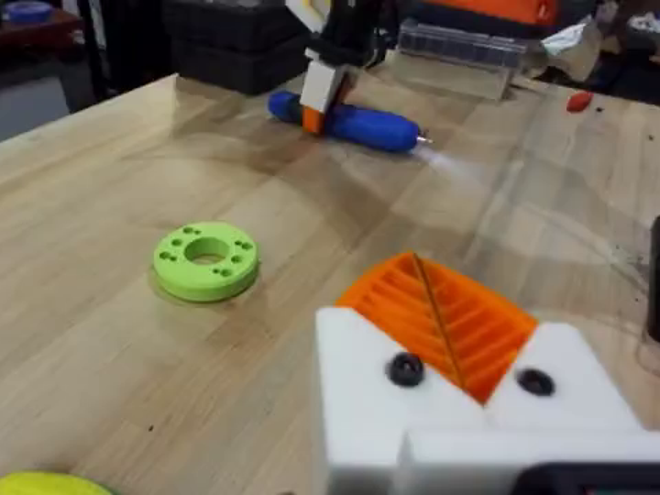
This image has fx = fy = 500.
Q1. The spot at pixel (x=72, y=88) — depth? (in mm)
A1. The depth is 2733mm.

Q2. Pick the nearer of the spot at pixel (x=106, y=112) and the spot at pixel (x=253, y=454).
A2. Closer: the spot at pixel (x=253, y=454)

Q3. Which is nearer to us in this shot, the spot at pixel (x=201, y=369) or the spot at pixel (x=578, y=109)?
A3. The spot at pixel (x=201, y=369) is in front.

